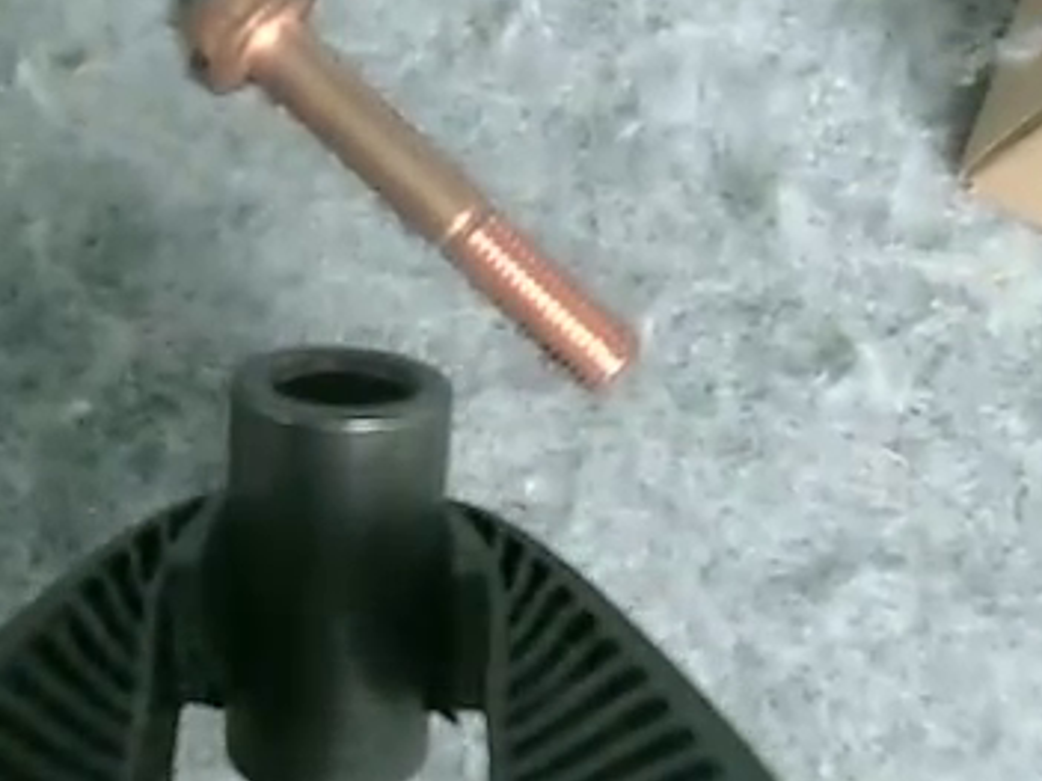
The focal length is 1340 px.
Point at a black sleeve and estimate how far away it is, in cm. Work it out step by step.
Location: (342, 461)
Endpoints: (204, 578), (453, 570)
Size in the image = sqrt((453 - 204)^2 + (578 - 570)^2) = 249 px
True size: about 2.2 cm
Depth = focal length * true size / size in the image = 1340 * 2.2 / 249 = 11.8 cm
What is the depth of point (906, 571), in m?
0.173
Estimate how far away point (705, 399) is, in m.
0.176
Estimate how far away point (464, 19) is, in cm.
18.9
